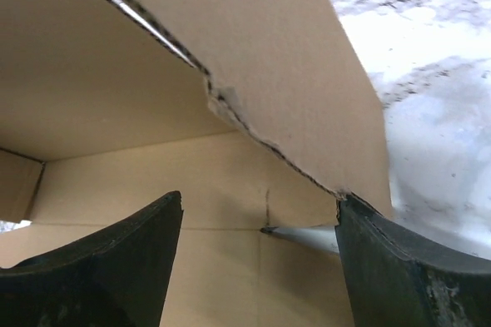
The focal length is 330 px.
- side offset from the gripper to the box near x=110, y=127: Left: 9 cm.
- fingertip approach distance the box near x=110, y=127: 6 cm.
